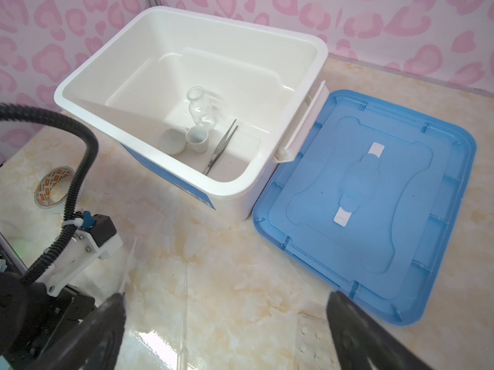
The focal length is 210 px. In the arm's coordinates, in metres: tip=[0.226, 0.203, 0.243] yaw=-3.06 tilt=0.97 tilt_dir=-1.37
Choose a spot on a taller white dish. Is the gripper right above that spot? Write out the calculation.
Taller white dish: at (197, 137)
Spot straight below the gripper: (251, 303)
Offset right in the image ≈ -0.089 m
Offset up in the image ≈ 0.272 m
Image right, in the arm's axes = (cos(yaw), sin(yaw)) = (cos(-3.06), sin(-3.06)) = (-0.997, -0.082)
Image up, in the arm's axes = (-sin(yaw), cos(yaw)) = (0.082, -0.997)
Move = offset right * image right + offset up * image up = -0.089 * (-0.997, -0.082) + 0.272 * (0.082, -0.997) = (0.111, -0.264) m
Target = tip + move = (0.226, 0.203) + (0.111, -0.264) = (0.337, -0.061) m
Distance to move = sqrt(0.111^2 + (-0.264)^2) = 0.286 m
Lined up (within 0.02 m)? 0.286 >= 0.02, so no
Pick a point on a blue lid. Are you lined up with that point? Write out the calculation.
Blue lid: at (379, 198)
Spot straight below the gripper: (251, 303)
Offset right in the image ≈ 0.213 m
Offset up in the image ≈ 0.137 m
Image right, in the arm's axes = (cos(yaw), sin(yaw)) = (cos(-3.06), sin(-3.06)) = (-0.997, -0.082)
Image up, in the arm's axes = (-sin(yaw), cos(yaw)) = (0.082, -0.997)
Move = offset right * image right + offset up * image up = 0.213 * (-0.997, -0.082) + 0.137 * (0.082, -0.997) = (-0.201, -0.154) m
Target = tip + move = (0.226, 0.203) + (-0.201, -0.154) = (0.025, 0.049) m
Distance to move = sqrt((-0.201)^2 + (-0.154)^2) = 0.253 m
Lined up (within 0.02 m)? 0.253 >= 0.02, so no
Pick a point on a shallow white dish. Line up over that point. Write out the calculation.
Shallow white dish: at (173, 140)
Spot straight below the gripper: (251, 303)
Offset right in the image ≈ -0.139 m
Offset up in the image ≈ 0.274 m
Image right, in the arm's axes = (cos(yaw), sin(yaw)) = (cos(-3.06), sin(-3.06)) = (-0.997, -0.082)
Image up, in the arm's axes = (-sin(yaw), cos(yaw)) = (0.082, -0.997)
Move = offset right * image right + offset up * image up = -0.139 * (-0.997, -0.082) + 0.274 * (0.082, -0.997) = (0.161, -0.262) m
Target = tip + move = (0.226, 0.203) + (0.161, -0.262) = (0.387, -0.059) m
Distance to move = sqrt(0.161^2 + (-0.262)^2) = 0.308 m
Lined up to begin with (within 0.02 m)? 0.308 >= 0.02, so no
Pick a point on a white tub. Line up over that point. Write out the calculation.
White tub: at (309, 48)
Spot straight below the gripper: (251, 303)
Offset right in the image ≈ 0.098 m
Offset up in the image ≈ 0.267 m
Image right, in the arm's axes = (cos(yaw), sin(yaw)) = (cos(-3.06), sin(-3.06)) = (-0.997, -0.082)
Image up, in the arm's axes = (-sin(yaw), cos(yaw)) = (0.082, -0.997)
Move = offset right * image right + offset up * image up = 0.098 * (-0.997, -0.082) + 0.267 * (0.082, -0.997) = (-0.076, -0.274) m
Target = tip + move = (0.226, 0.203) + (-0.076, -0.274) = (0.150, -0.071) m
Distance to move = sqrt((-0.076)^2 + (-0.274)^2) = 0.284 m
Lined up to begin with (within 0.02 m)? 0.284 >= 0.02, so no
